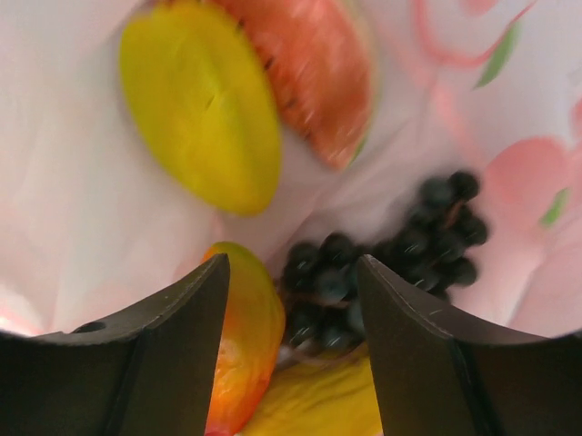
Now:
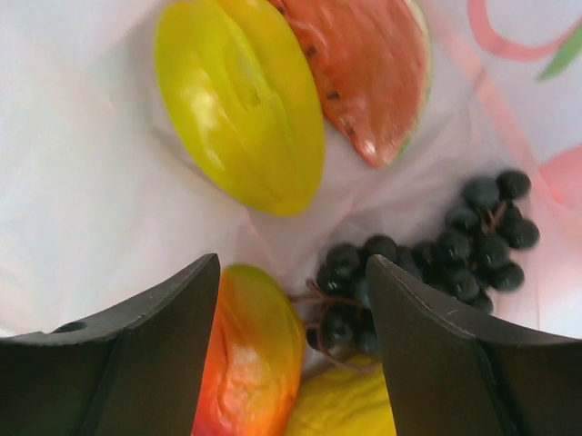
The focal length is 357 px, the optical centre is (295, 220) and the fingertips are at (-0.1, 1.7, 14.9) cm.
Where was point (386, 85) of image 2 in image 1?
[339, 93]
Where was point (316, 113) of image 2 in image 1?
[272, 118]
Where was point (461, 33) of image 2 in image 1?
[408, 47]
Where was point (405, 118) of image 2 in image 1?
[356, 123]
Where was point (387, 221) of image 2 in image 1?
[347, 220]
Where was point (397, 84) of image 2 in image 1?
[349, 92]
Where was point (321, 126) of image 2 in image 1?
[278, 129]
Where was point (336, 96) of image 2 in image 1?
[294, 104]
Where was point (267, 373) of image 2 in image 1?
[241, 354]
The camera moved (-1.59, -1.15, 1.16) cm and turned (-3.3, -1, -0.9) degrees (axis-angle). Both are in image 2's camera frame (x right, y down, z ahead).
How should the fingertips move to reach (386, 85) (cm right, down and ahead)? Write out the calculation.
Same point in image 1: (339, 93)
Lens distortion: small
With the camera's turn undone = (339, 93) rotated by (3.3, 1, 0.9) degrees = (349, 70)
Disparity in x = 349 - 386 = -37 px
Pixels from centre = 349 - 295 = 54 px
Depth = (focal length * move right - pixels from centre * move ahead) / disparity = (357 * (-1.59) - 54 * 1.16) / (-37) = (-567.63 - 62.64) / (-37) = -630.27 / (-37) = 17.0 cm
Right of the camera = (x - centre x) * depth / focal length = (386 - 295) * 17.0 / 357 = 4.3 cm
Down from the camera = (y - centre y) * depth / focal length = (85 - 220) * 17.0 / 357 = -6.4 cm
Offset = (right, down, depth) - fingertips = (4.3, -6.4, 17.0) - (-0.1, 1.7, 14.9) = (4.4, -8.1, 2.1) cm
Between the fingers? no
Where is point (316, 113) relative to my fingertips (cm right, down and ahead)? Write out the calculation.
Same point in image 1: (272, 118)
Lens distortion: small
With the camera's turn undone = (272, 118) rotated by (3.3, 1, 0.9) degrees = (280, 95)
Disparity in x = 280 - 316 = -36 px
Pixels from centre = 280 - 295 = -15 px
Depth = (focal length * move right - pixels from centre * move ahead) / disparity = (357 * (-1.59) - (-15) * 1.16) / (-36) = (-567.63 - (-17.4)) / (-36) = -550.23 / (-36) = 15.3 cm
Right of the camera = (x - centre x) * depth / focal length = (316 - 295) * 15.3 / 357 = 0.9 cm
Down from the camera = (y - centre y) * depth / focal length = (113 - 220) * 15.3 / 357 = -4.6 cm
Offset = (right, down, depth) - fingertips = (0.9, -4.6, 15.3) - (-0.1, 1.7, 14.9) = (1.0, -6.3, 0.4) cm
Between the fingers? no
